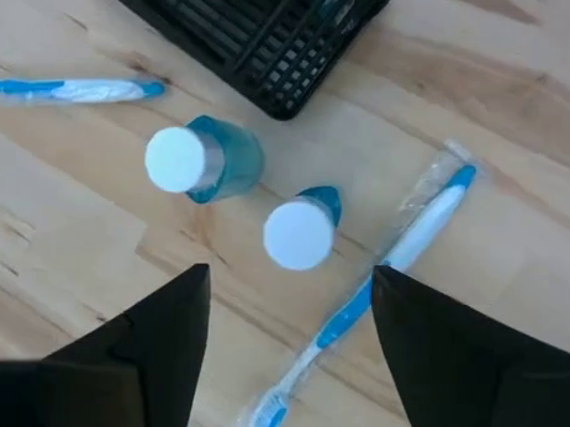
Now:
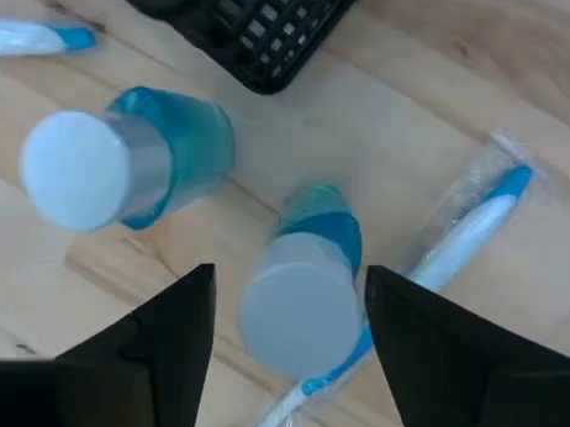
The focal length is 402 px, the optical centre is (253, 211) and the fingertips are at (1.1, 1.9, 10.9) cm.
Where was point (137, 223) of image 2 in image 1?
[200, 198]
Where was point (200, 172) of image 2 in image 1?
[239, 172]
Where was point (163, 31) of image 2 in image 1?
[211, 82]
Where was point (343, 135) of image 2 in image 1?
[338, 147]
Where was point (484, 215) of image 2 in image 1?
[443, 201]
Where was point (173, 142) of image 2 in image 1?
[225, 148]
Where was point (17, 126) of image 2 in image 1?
[108, 152]
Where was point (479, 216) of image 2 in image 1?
[440, 202]
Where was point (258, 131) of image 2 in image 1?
[277, 147]
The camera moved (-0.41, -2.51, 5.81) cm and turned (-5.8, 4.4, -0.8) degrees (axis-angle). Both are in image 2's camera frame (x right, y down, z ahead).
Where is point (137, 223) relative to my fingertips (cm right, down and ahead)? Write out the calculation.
Same point in image 1: (200, 198)
Lens distortion: small
Without the rotation = (200, 198) rotated by (5.8, -4.4, 0.8) degrees = (168, 156)
Disparity in y = 156 - 223 = -67 px
Pixels from centre = 156 - 211 = -55 px
Depth = (focal length · move down - pixels from centre · move ahead) / disparity = (402 · (-2.51) - (-55) · 5.81) / (-67) = (-1009.02 - (-319.55)) / (-67) = -689.47 / (-67) = 10.3 cm
Right of the camera = (x - centre x) · depth / focal length = (137 - 253) · 10.3 / 402 = -3.0 cm
Down from the camera = (y - centre y) · depth / focal length = (223 - 211) · 10.3 / 402 = 0.3 cm
Offset = (right, down, depth) - fingertips = (-3.0, 0.3, 10.3) - (1.1, 1.9, 10.9) = (-4.1, -1.6, -0.6) cm
Between the fingers? maybe
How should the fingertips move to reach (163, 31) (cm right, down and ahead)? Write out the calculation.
Same point in image 1: (211, 82)
Lens distortion: small, but there's too little parallax to triangulate reliably
Depth by eye ≈ 15.3 cm
Right of the camera = (x - centre x) · depth / focal length = (163 - 253) · 15.3 / 402 = -3.4 cm
Down from the camera = (y - centre y) · depth / focal length = (31 - 211) · 15.3 / 402 = -6.9 cm
Offset = (right, down, depth) - fingertips = (-3.4, -6.9, 15.3) - (1.1, 1.9, 10.9) = (-4.5, -8.8, 4.4) cm
Between the fingers? no
